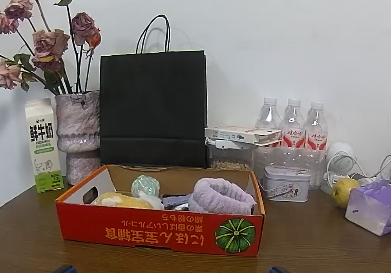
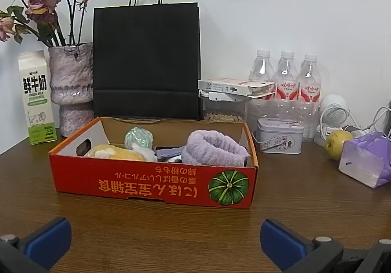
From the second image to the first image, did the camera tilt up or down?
up
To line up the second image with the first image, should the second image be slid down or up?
down
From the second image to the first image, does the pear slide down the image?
yes
